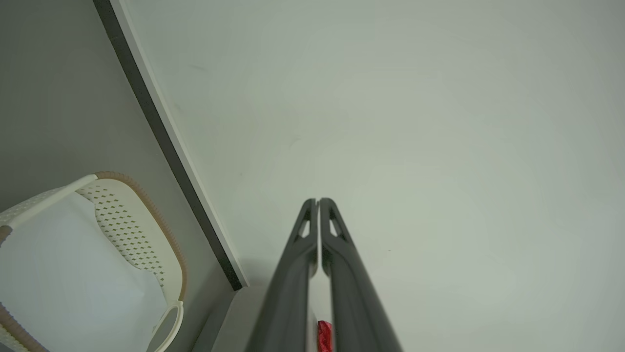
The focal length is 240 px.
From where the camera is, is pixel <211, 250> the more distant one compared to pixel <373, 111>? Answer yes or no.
Yes
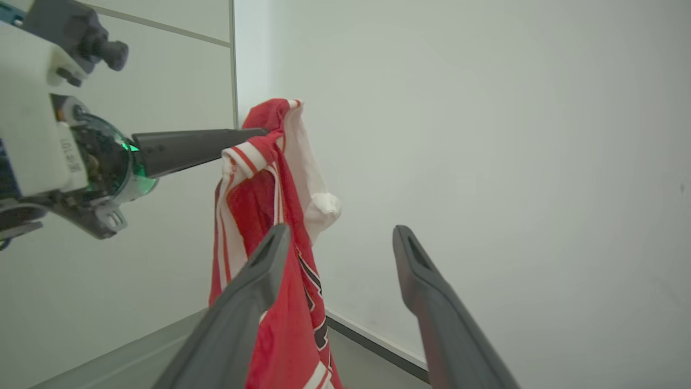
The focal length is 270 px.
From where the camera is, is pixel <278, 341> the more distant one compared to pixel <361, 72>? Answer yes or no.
No
